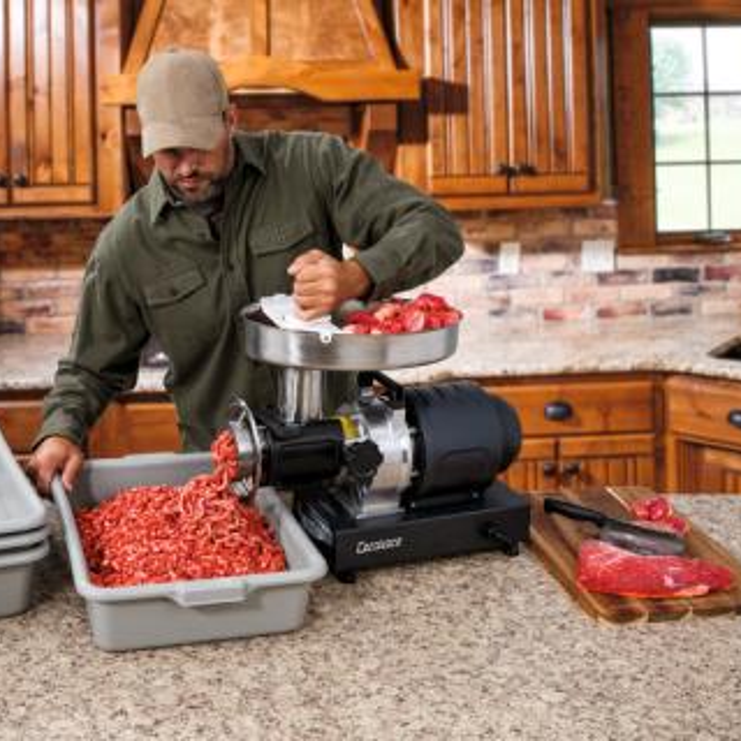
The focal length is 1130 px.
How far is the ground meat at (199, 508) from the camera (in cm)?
155.5
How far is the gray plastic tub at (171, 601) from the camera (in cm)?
140.9
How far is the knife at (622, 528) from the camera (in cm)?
166.1
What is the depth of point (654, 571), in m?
1.548
